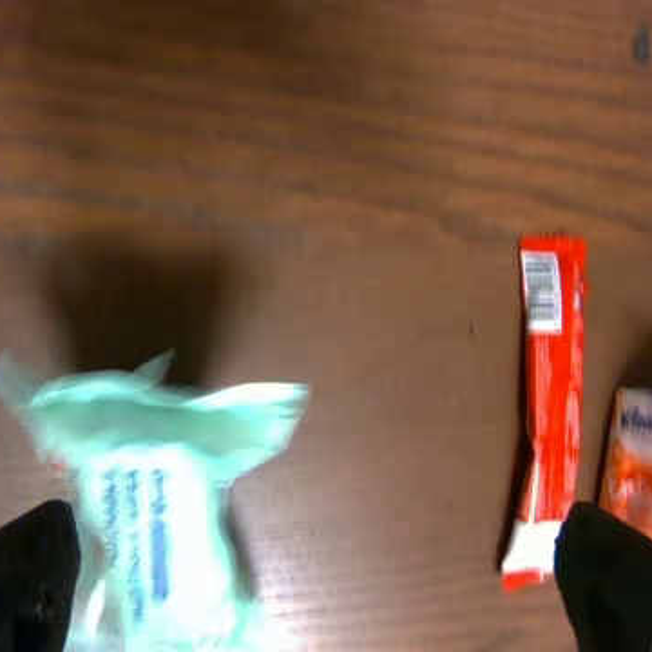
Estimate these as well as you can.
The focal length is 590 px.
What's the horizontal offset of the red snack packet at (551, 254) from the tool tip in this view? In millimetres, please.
102 millimetres to the right.
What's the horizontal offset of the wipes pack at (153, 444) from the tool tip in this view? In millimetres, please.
36 millimetres to the left.
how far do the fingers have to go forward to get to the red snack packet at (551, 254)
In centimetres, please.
~16.8 centimetres.
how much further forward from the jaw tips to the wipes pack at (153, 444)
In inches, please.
~1.5 inches.
